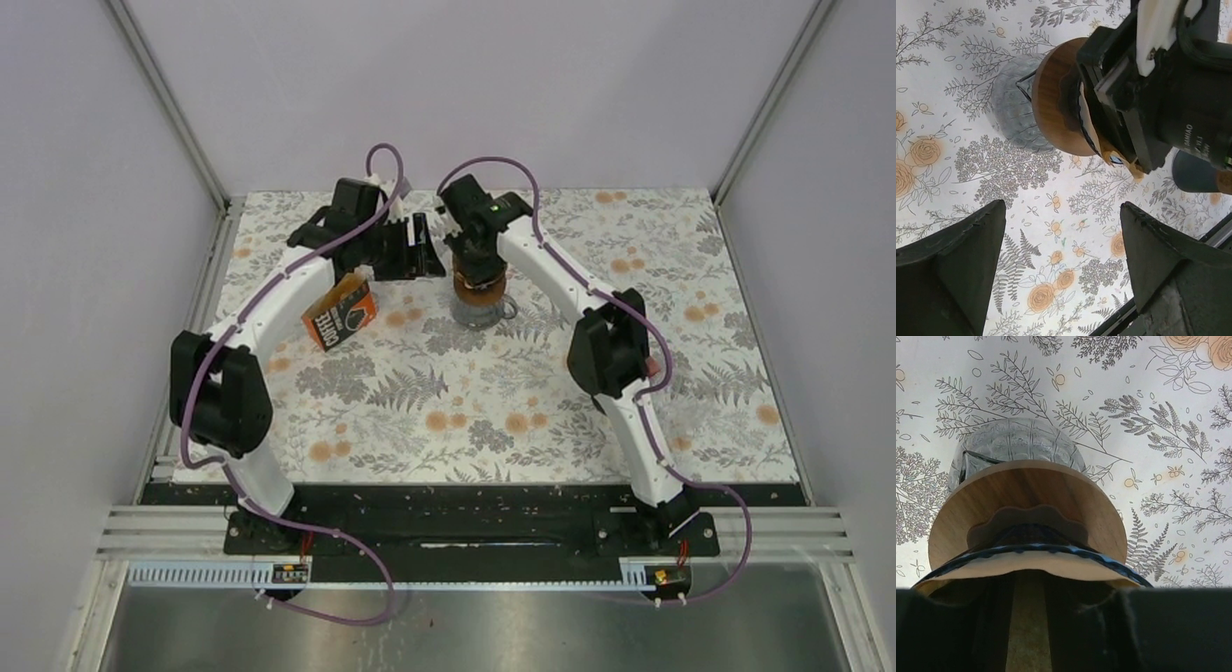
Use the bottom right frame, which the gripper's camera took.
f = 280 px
Q: Fingertips: closer than 0.016m to the dripper at (1026, 507)?
A: no
